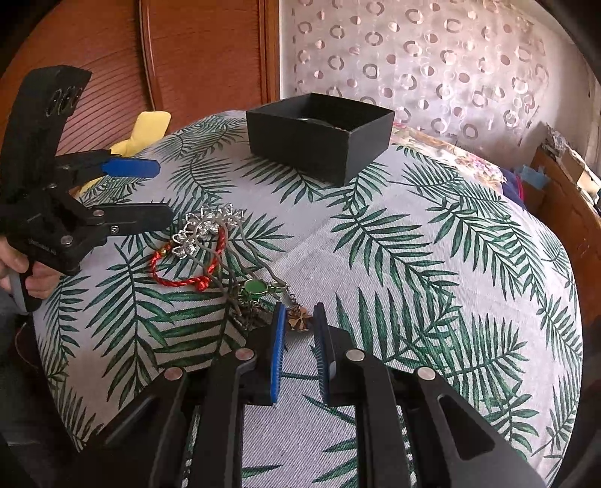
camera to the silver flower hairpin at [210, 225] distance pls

approx. 17.1 cm

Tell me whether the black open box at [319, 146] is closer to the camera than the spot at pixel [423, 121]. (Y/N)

Y

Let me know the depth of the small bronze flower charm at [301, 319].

approx. 12.4 cm

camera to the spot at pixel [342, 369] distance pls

approx. 7.3 cm

